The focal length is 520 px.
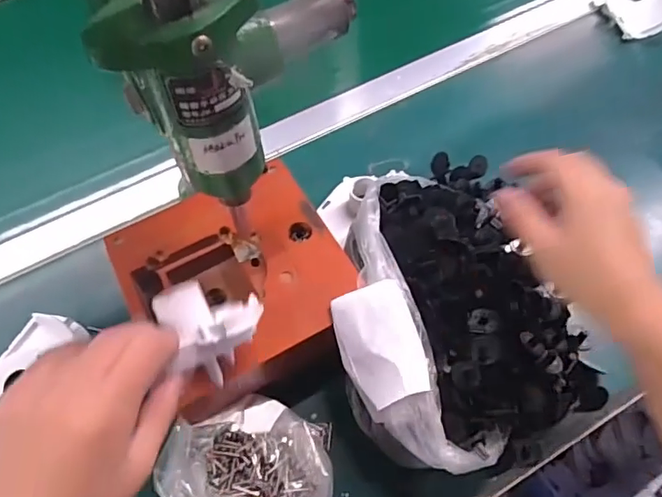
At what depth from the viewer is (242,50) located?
25.2 cm

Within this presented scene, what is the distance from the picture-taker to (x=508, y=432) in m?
0.348

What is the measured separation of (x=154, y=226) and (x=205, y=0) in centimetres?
22.2

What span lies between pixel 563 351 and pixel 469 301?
3.31 inches

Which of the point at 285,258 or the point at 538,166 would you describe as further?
the point at 285,258

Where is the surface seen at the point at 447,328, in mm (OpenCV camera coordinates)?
(81, 55, 357)

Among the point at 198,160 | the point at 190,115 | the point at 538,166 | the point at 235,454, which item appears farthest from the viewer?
the point at 235,454

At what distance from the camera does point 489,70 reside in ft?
2.271

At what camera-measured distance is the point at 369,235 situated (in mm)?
378

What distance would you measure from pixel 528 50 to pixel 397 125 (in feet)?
0.630

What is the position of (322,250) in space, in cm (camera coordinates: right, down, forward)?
(-0.6, 0.1, 37.2)

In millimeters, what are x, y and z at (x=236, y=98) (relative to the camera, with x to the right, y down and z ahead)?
(-43, -68, 237)

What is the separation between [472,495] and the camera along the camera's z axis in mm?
354

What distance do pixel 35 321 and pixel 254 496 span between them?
229 mm

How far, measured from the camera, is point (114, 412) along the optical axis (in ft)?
0.720

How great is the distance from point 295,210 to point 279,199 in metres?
0.015

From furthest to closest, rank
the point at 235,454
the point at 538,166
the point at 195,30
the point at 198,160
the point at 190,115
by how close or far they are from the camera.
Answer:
the point at 235,454 → the point at 538,166 → the point at 198,160 → the point at 190,115 → the point at 195,30

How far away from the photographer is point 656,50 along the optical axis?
0.577 metres

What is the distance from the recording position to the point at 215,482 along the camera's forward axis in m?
0.355

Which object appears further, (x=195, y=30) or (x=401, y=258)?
(x=401, y=258)

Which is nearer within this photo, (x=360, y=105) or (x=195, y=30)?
(x=195, y=30)

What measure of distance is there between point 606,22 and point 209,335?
1.918ft

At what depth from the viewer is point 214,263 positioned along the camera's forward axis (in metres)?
0.406
